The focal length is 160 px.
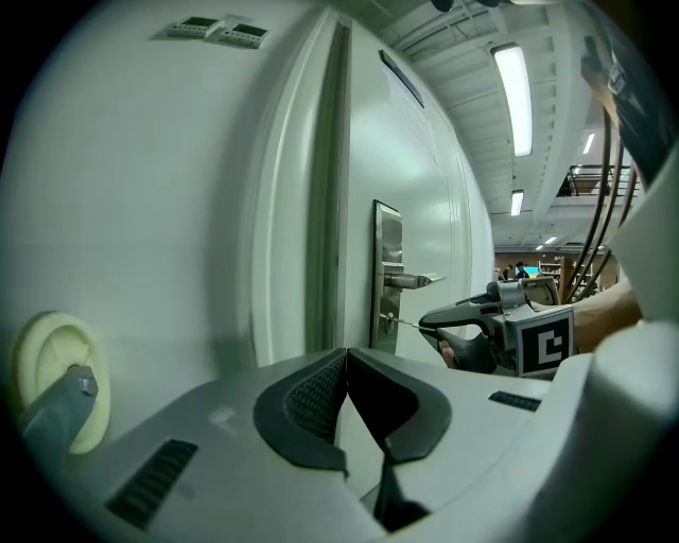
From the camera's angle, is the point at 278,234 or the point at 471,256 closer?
the point at 278,234

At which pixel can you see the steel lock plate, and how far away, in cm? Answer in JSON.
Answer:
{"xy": [387, 278], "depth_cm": 24.7}

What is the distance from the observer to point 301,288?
195 millimetres

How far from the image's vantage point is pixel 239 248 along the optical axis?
0.519ft

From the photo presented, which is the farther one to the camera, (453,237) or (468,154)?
(468,154)

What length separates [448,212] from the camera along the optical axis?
53.9cm

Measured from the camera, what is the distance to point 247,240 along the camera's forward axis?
0.525 ft

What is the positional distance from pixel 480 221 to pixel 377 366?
65.00 inches

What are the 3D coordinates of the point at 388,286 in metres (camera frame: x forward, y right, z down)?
(0.250, 0.073, 0.025)

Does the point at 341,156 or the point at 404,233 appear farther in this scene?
the point at 404,233

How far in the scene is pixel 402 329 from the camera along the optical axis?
313 millimetres

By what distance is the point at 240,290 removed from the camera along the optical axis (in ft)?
0.525

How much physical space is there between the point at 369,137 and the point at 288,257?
25.1 cm

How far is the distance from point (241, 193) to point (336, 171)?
0.130 meters

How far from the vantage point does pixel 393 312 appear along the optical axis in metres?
0.263

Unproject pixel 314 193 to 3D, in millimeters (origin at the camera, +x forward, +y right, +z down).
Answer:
(202, -39, -105)

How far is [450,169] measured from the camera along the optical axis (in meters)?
0.624

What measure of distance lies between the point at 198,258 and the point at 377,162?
294 mm
